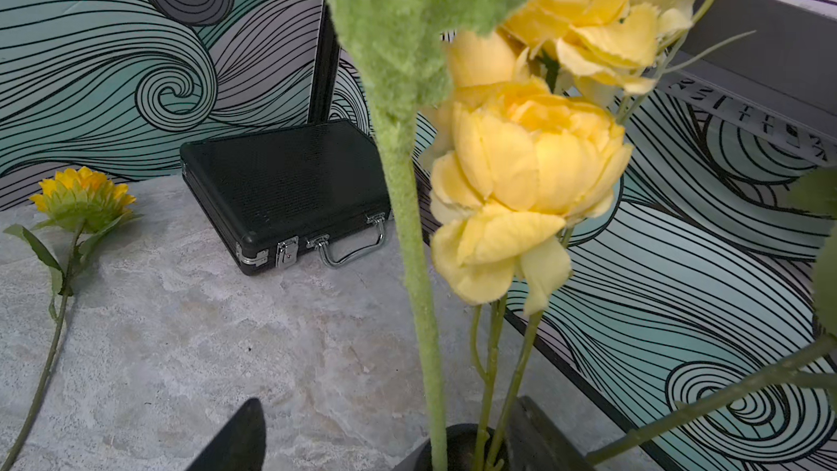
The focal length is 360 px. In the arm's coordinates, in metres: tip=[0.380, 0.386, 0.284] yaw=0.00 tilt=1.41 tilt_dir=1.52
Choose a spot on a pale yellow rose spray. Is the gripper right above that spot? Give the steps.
Pale yellow rose spray: pixel (524, 185)
Going straight down, the gripper lands: below the picture
Offset right in the picture ≈ 0.024 m
Offset up in the picture ≈ 0.035 m
Picture right, in the arm's axes = (cos(yaw), sin(yaw)) = (cos(0.00), sin(0.00)) = (1.000, 0.000)
Picture up, in the arm's axes = (-sin(yaw), cos(yaw)) = (0.000, 1.000)
Move = offset right * picture right + offset up * picture up = 0.024 * (1.000, 0.000) + 0.035 * (0.000, 1.000) = (0.024, 0.035) m
Target = tip + move = (0.380, 0.386) + (0.024, 0.035) = (0.404, 0.421) m
Length of the move = sqrt(0.024^2 + 0.035^2) = 0.042 m
Lined up (within 0.02 m)? 0.042 >= 0.02, so no
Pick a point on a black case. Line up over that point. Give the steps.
Black case: pixel (290, 195)
Going straight down, the gripper lands: below the picture
Offset right in the picture ≈ -0.070 m
Offset up in the picture ≈ 0.368 m
Picture right, in the arm's axes = (cos(yaw), sin(yaw)) = (cos(0.00), sin(0.00)) = (1.000, 0.000)
Picture up, in the arm's axes = (-sin(yaw), cos(yaw)) = (0.000, 1.000)
Move = offset right * picture right + offset up * picture up = -0.070 * (1.000, 0.000) + 0.368 * (0.000, 1.000) = (-0.070, 0.368) m
Target = tip + move = (0.380, 0.386) + (-0.070, 0.368) = (0.310, 0.754) m
Length of the move = sqrt((-0.070)^2 + 0.368^2) = 0.375 m
Already lined up (within 0.02 m)? 0.375 >= 0.02, so no
